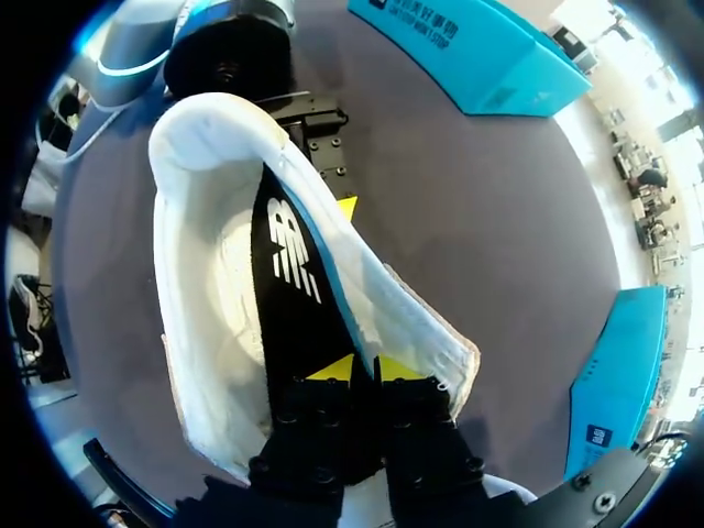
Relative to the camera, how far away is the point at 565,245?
23.1cm

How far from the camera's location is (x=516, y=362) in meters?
0.190

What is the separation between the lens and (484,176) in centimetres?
20.8

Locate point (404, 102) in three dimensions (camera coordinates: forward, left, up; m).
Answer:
(0.201, -0.040, 0.181)

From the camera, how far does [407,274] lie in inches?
6.94

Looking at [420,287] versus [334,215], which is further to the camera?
[420,287]

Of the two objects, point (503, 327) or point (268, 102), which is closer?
point (268, 102)

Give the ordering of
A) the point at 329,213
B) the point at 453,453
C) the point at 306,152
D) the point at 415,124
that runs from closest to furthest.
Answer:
the point at 453,453 < the point at 329,213 < the point at 306,152 < the point at 415,124

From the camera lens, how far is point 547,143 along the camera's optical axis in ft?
0.849

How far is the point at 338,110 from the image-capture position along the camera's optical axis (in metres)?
0.119

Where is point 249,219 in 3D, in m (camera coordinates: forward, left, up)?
(0.124, 0.071, 0.031)

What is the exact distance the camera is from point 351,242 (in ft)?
0.290

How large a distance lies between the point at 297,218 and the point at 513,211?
0.720 feet

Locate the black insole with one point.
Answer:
[288, 263]

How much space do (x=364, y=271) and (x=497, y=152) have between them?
247 mm

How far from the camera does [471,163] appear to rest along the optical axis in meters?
0.206

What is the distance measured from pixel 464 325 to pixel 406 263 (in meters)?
0.074

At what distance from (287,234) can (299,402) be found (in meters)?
0.085
